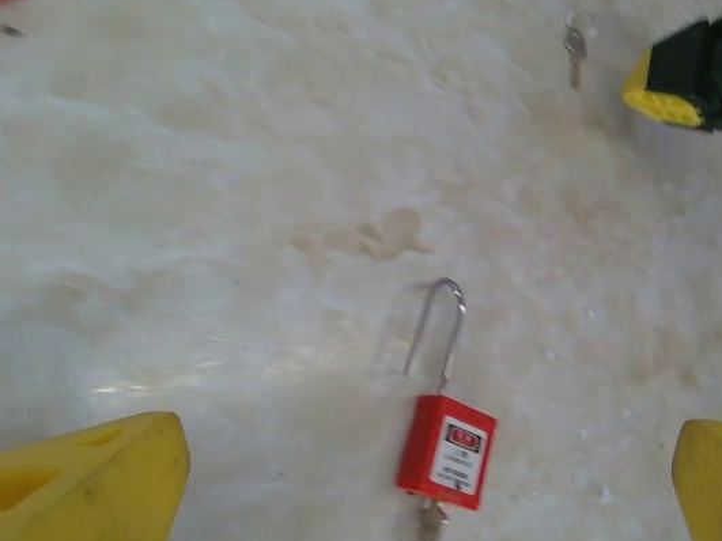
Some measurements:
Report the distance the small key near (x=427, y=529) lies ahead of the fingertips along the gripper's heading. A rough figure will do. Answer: Something like 101 millimeters.
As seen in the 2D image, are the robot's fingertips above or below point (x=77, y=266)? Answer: In the 2D image, the robot's fingertips are below point (x=77, y=266).
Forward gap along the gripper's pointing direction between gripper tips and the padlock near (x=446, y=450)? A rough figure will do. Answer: It's 115 millimeters.
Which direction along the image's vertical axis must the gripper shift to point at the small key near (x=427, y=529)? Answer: Direction: down.
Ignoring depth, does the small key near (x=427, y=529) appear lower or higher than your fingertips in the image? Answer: In the image, the small key near (x=427, y=529) appears lower than the fingertips.
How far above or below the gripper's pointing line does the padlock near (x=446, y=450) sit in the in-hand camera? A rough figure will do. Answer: 124 millimeters down in the tool frame.
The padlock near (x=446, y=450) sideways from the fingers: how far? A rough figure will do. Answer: Roughly 8 millimeters to the right.
